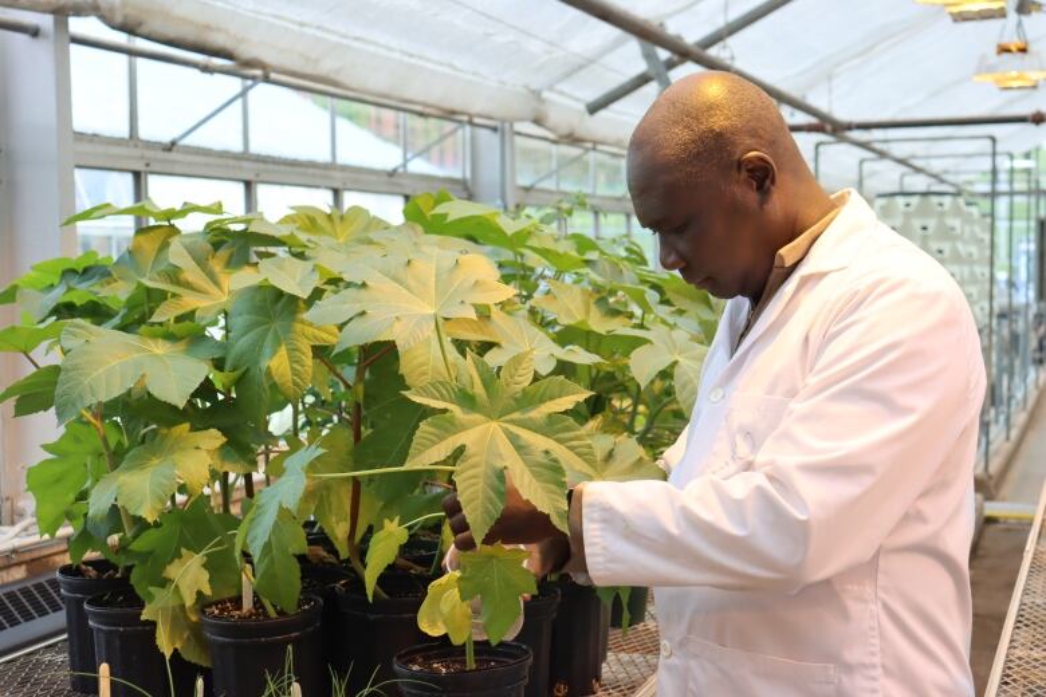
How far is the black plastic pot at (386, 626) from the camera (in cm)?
173.4
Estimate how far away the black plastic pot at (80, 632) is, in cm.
188.2
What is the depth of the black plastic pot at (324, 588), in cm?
179.6
